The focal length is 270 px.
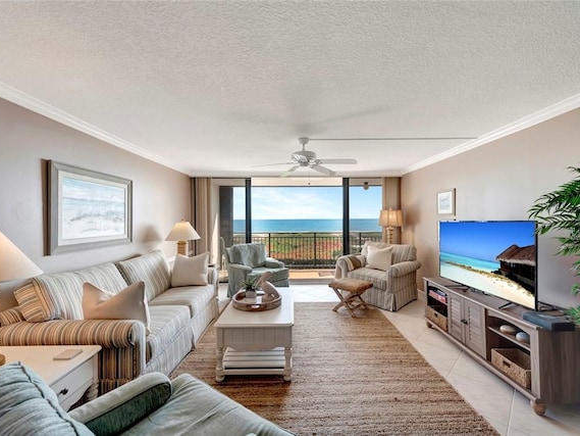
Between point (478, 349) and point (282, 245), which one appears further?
point (282, 245)

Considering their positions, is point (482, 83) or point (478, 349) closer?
point (482, 83)

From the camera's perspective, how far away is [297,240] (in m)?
7.24

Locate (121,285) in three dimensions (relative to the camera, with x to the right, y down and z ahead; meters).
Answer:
(-1.75, 0.70, 2.83)

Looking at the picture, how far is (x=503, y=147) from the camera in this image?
114 inches

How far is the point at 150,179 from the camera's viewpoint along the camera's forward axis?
159 inches

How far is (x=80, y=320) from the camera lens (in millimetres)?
2029

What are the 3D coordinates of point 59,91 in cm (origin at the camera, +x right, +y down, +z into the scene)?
(-172, -94, 203)

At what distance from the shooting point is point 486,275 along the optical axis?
259 centimetres

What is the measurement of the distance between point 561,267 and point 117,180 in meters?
4.57

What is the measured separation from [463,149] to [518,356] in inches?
97.3

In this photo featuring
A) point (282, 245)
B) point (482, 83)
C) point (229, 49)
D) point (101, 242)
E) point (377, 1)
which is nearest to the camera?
point (377, 1)

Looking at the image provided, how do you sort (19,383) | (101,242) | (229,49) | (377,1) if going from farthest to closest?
(101,242) > (229,49) > (377,1) > (19,383)

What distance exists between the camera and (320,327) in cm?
344

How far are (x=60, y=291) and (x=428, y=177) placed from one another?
493cm

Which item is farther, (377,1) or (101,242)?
(101,242)

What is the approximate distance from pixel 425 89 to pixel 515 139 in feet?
5.15

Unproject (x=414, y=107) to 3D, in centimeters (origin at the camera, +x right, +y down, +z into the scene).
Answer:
(107, -94, 227)

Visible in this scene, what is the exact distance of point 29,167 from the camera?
2.20m

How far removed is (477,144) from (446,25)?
2513 mm

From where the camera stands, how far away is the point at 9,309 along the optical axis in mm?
1992

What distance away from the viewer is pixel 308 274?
6.60 meters

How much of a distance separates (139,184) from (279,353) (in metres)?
2.91
